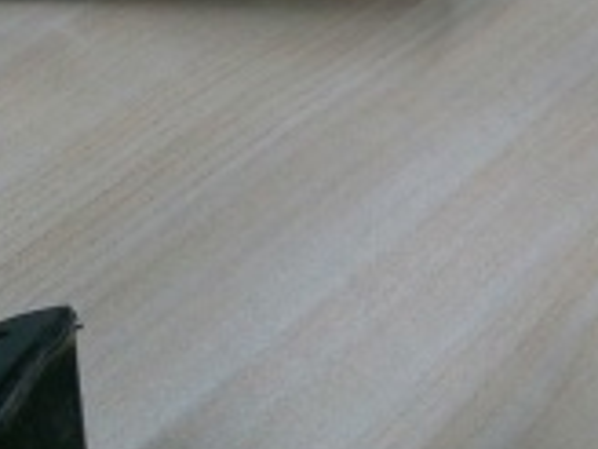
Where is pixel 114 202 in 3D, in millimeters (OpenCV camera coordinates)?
(-32, -4, 140)

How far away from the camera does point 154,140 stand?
148mm

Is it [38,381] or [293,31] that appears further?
[293,31]

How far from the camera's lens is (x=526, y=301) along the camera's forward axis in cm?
13.0

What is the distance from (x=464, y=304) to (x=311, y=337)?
2.6cm

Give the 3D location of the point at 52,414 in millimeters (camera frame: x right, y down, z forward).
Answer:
(-27, 21, 85)

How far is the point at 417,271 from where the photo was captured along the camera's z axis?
5.23 inches

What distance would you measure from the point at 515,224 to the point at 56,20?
3.92 inches

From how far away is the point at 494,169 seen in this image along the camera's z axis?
145mm

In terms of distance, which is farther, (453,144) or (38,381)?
(453,144)

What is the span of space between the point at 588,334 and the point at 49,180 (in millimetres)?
96

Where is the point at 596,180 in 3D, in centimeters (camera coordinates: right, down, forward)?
(5.4, -0.8, 14.4)

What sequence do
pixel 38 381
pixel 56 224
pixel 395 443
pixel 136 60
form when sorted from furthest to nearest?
pixel 136 60, pixel 56 224, pixel 395 443, pixel 38 381

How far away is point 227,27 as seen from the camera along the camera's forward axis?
0.164m

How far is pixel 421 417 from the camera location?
0.119m

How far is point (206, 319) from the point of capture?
12.8 centimetres

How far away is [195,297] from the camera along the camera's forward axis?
0.426ft

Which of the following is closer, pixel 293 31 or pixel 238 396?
pixel 238 396

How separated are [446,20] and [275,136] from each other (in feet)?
0.152

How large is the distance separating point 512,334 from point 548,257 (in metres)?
0.017

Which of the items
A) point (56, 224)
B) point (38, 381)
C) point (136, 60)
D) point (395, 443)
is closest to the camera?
point (38, 381)

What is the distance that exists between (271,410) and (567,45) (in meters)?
0.097

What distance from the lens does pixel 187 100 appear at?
153 mm
